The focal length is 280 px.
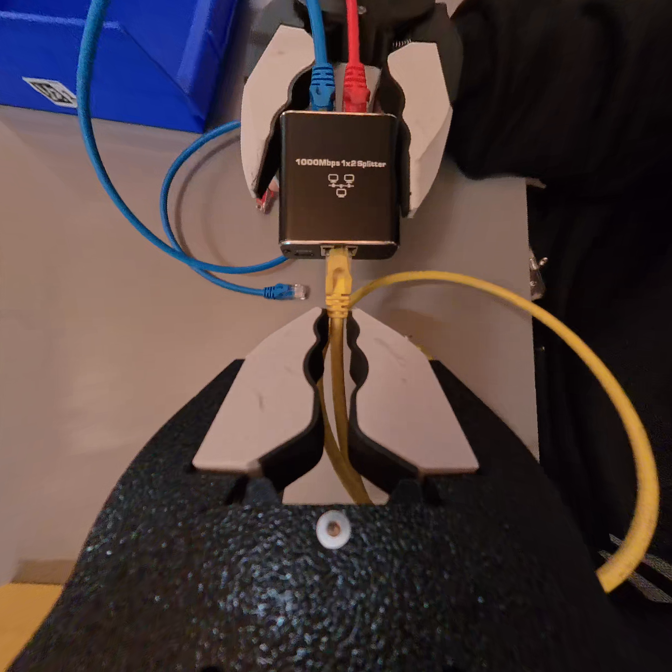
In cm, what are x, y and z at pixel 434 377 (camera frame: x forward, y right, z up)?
(8.7, 3.0, -1.3)

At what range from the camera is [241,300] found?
27.0cm

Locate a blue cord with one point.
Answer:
[322,91]

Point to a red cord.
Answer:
(354, 87)

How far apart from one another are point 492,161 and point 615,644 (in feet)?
0.98

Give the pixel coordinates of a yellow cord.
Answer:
(338, 283)

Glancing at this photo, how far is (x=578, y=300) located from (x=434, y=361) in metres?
0.26

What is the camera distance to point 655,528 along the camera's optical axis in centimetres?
21.9

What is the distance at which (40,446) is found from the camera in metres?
0.27

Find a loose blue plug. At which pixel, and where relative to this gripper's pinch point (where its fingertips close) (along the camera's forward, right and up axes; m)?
(287, 291), offset (0.113, -0.044, 0.029)

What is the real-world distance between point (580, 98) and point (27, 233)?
0.52 m

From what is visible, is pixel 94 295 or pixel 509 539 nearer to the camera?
pixel 509 539

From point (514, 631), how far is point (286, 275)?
26.0cm

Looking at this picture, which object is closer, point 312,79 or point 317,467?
point 312,79

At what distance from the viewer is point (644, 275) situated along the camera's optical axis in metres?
0.21

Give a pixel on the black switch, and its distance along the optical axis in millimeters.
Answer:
(338, 182), 119 millimeters

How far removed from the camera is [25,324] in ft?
0.93

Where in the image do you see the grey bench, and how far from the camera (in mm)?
[91, 345], 277 mm

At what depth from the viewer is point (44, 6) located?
0.31 meters

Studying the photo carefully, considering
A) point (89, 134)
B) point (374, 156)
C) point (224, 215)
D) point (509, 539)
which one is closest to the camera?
point (509, 539)

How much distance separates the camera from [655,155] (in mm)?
235

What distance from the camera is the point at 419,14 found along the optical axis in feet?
0.46

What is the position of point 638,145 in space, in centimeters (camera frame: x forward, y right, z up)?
(23.1, 24.8, 15.7)
